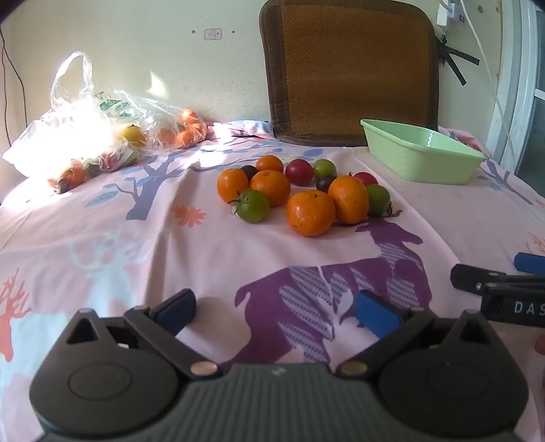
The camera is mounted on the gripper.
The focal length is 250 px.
What's the camera's distance to the woven mat seen at (351, 68)? Use cm.
39.9 centimeters
Do you know how wide the green tomato seen at (254, 206) is? Use cm.
2.8 centimeters
In this picture, how far from the camera is the pink deer-print cloth seen at (204, 258)? Use cm.
17.6 centimeters
What's the straight distance from the pink deer-print cloth seen at (204, 258) over to the green tomato seen at (254, 206)? Use cm.
5.7 centimeters
